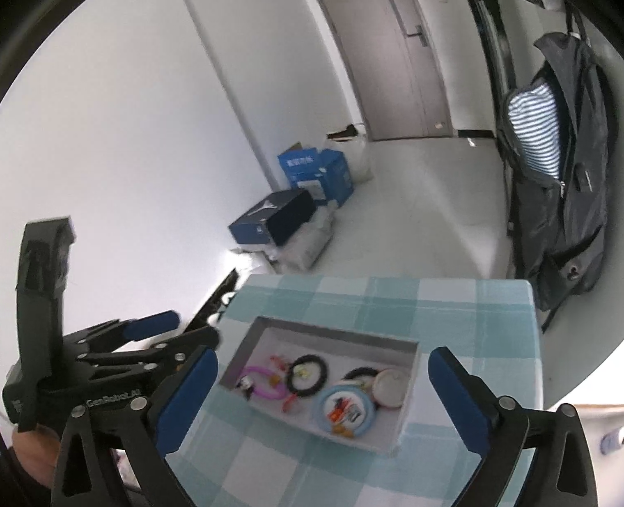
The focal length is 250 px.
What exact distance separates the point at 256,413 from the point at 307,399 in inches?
2.59

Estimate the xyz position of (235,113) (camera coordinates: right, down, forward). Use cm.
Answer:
(-39.5, -71.5, 110.8)

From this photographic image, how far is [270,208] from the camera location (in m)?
1.120

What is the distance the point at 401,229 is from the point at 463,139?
4.628ft

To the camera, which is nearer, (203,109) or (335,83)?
(203,109)

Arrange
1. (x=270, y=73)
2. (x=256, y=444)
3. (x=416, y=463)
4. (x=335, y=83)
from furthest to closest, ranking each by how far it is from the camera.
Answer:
(x=335, y=83) → (x=270, y=73) → (x=256, y=444) → (x=416, y=463)

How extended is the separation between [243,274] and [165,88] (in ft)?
3.066

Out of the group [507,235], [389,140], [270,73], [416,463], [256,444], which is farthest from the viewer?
[389,140]

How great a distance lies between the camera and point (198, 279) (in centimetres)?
103.2

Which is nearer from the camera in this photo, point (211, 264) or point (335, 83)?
point (211, 264)

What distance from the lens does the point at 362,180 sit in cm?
156.8

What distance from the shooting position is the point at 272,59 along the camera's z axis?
49.82 inches

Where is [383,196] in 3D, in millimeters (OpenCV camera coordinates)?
(399, -328, 1372)

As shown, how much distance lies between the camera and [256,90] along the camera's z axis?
3.966 feet

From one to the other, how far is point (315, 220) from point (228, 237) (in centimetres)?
41.9

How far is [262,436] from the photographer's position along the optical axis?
21.8 cm

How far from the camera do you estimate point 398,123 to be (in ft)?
6.713

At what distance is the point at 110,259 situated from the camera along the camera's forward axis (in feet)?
2.346

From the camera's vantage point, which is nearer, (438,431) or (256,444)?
(438,431)

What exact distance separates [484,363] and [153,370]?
27.4 cm

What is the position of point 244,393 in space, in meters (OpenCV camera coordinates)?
(-0.069, 0.138, 0.219)

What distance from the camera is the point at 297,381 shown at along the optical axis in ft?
0.847

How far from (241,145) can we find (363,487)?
4.373 ft
